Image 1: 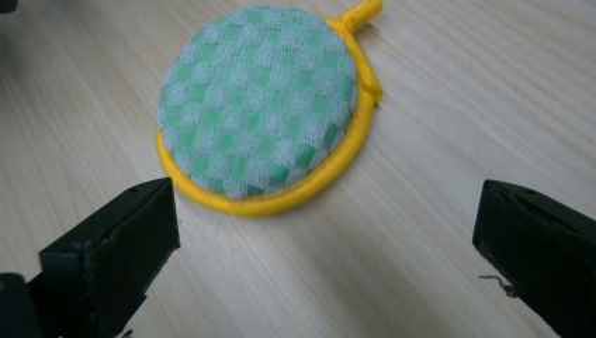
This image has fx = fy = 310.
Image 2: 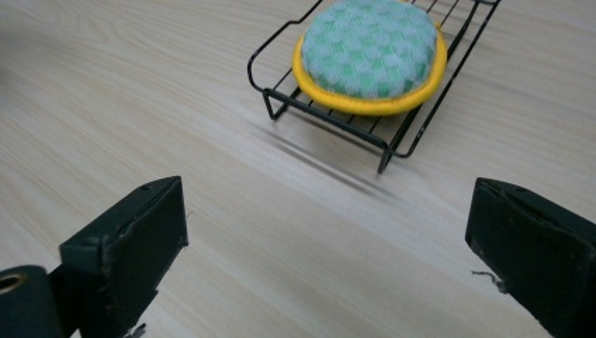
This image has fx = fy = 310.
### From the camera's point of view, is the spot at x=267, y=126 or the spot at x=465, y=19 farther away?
the spot at x=465, y=19

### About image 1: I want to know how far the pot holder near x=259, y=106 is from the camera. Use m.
around 0.157m

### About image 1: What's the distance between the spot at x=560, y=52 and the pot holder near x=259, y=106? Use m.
around 0.163m

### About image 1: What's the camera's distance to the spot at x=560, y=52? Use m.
around 0.163m

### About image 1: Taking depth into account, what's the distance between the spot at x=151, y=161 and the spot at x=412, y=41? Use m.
around 0.173m

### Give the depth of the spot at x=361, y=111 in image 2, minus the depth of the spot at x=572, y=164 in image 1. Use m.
0.068m

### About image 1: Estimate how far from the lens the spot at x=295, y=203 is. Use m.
around 0.156m

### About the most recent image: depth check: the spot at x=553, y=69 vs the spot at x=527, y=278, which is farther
the spot at x=553, y=69

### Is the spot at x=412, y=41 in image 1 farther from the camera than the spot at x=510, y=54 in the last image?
no

